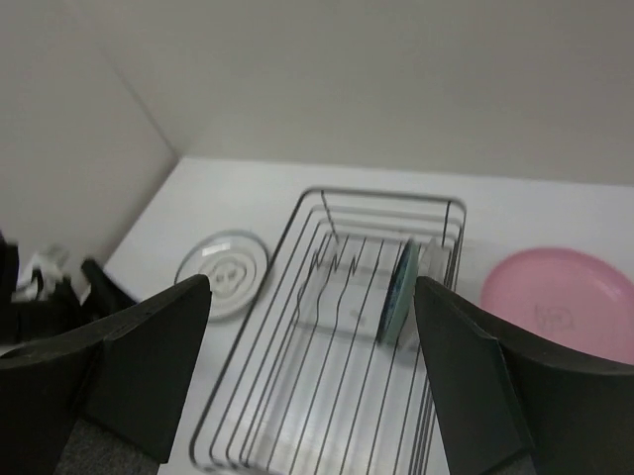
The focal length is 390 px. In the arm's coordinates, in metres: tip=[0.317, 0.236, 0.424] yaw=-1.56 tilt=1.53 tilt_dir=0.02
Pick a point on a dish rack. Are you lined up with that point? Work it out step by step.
Dish rack: pixel (311, 398)
Where the gripper would land, going straight down: (411, 454)
Error right in the picture ≈ -0.125 m
Error up in the picture ≈ 0.073 m
Picture right, in the arm's axes = (cos(yaw), sin(yaw)) = (cos(-1.56), sin(-1.56)) = (0.011, -1.000)
Picture up, in the arm's axes = (-sin(yaw), cos(yaw)) = (1.000, 0.011)
Move = error right × picture right + error up × picture up = -0.125 × (0.011, -1.000) + 0.073 × (1.000, 0.011) = (0.072, 0.126) m
Target = tip + move = (0.317, 0.236) + (0.072, 0.126) = (0.389, 0.362) m
Distance to move = √(0.072² + 0.126²) = 0.145 m
Lined up (within 0.02 m)? 0.145 ≥ 0.02, so no
